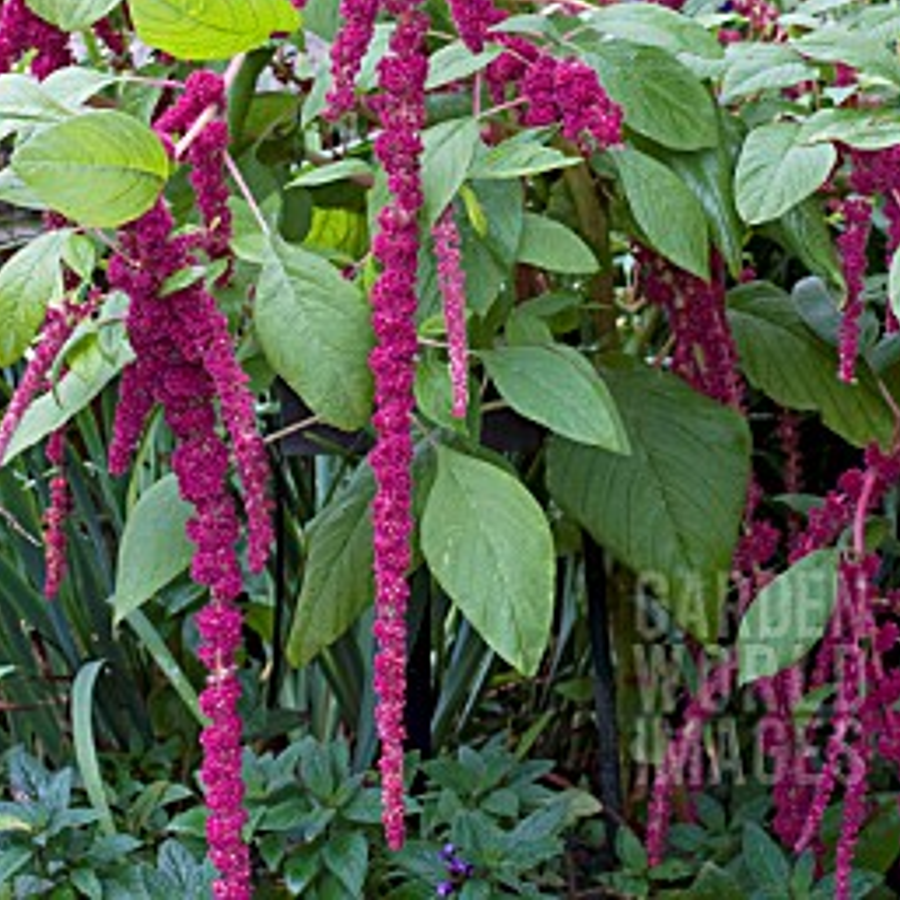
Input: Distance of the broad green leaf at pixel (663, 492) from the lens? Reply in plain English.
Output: The broad green leaf at pixel (663, 492) sits about 6.4 feet away.
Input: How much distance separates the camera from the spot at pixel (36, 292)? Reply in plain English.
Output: Close to 6.0 feet.
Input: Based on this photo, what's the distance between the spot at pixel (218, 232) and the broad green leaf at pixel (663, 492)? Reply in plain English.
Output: It's about 1.0 feet.
